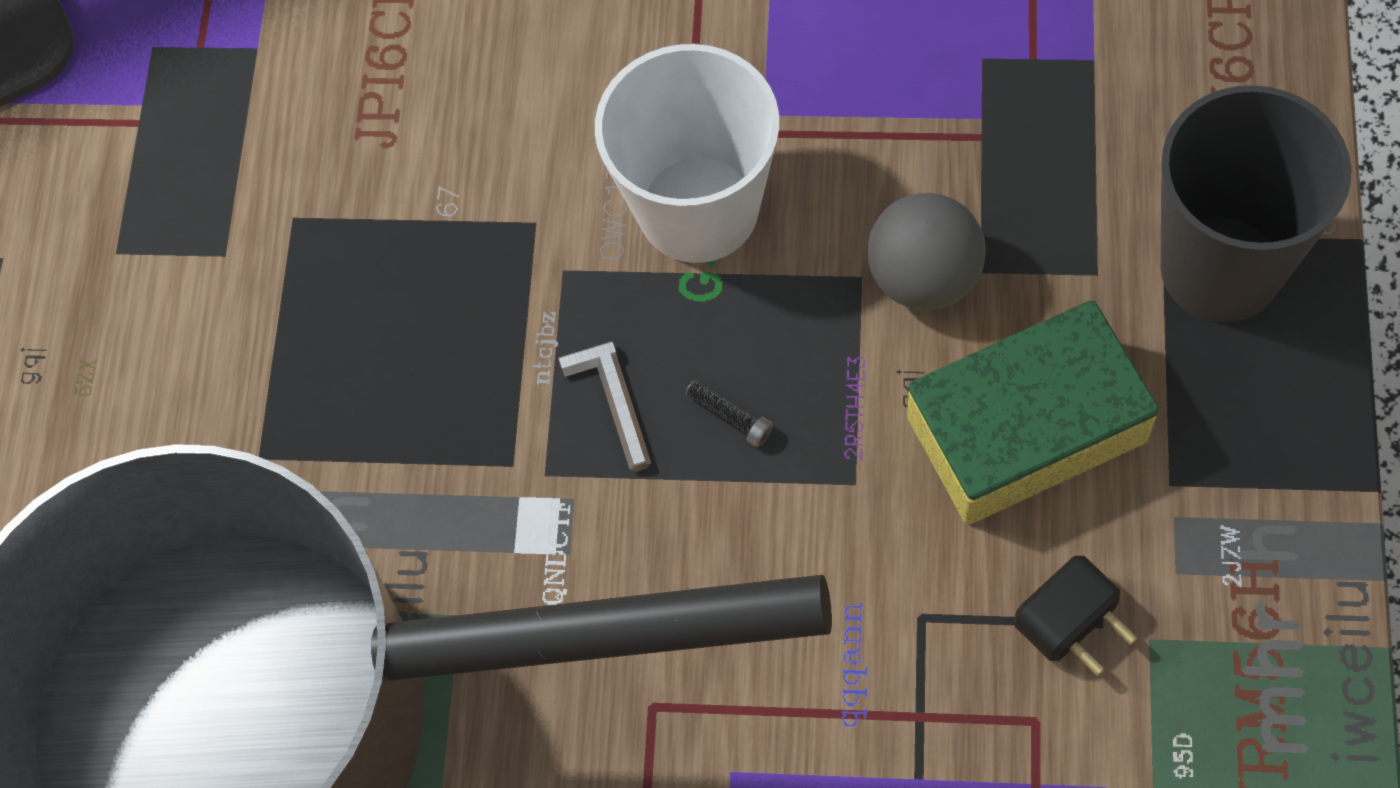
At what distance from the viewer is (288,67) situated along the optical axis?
103.9 centimetres

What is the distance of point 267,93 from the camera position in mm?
1034

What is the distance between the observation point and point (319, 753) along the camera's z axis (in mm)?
904

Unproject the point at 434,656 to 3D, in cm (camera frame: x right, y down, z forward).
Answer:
(-9.9, 9.8, 82.1)

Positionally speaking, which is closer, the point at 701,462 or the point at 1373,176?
the point at 701,462

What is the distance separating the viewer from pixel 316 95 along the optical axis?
1.032 m

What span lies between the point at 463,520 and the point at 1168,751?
0.309 metres

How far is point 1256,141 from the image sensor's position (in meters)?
0.924

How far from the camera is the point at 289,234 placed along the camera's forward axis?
1004mm

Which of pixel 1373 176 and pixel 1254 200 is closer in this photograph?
pixel 1254 200

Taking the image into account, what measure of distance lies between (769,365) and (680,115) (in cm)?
11.8

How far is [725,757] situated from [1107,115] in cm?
34.2

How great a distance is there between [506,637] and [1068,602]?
0.766 ft

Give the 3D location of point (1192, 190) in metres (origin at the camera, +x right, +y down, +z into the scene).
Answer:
(0.212, -0.088, 0.949)

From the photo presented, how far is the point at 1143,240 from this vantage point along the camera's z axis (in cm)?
97.6

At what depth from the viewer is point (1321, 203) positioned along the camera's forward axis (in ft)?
2.969
